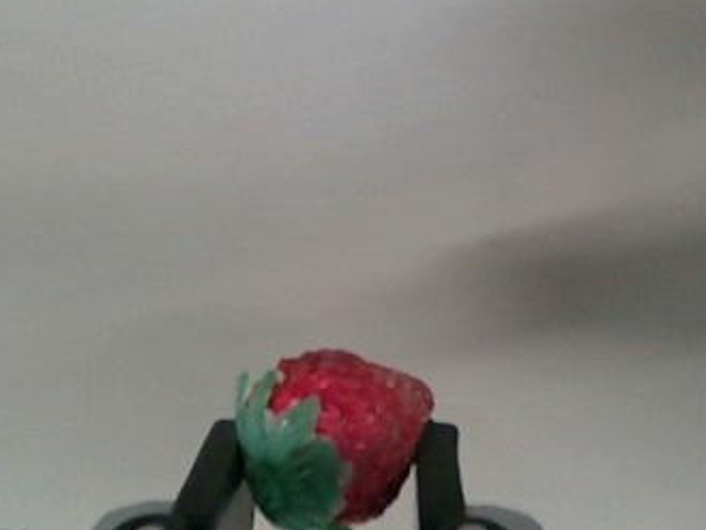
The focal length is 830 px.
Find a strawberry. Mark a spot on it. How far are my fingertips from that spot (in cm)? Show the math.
Where the fingertips would meet: at (337, 470), depth ≈ 16.4 cm
Strawberry: at (331, 423), depth ≈ 13.7 cm
Forward = object depth - fingertip depth = 13.7 - 16.4 = -2.7 cm
Right of the fingertips ≈ 0.1 cm
Down from the fingertips ≈ -1.8 cm
Total distance = sqrt(forward^2 + right^2 + down^2) = sqrt((-2.7)^2 + 0.1^2 + (-1.8)^2) = 3.2 cm
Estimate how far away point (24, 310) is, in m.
0.28
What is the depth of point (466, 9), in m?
0.22
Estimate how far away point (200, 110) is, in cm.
24.6
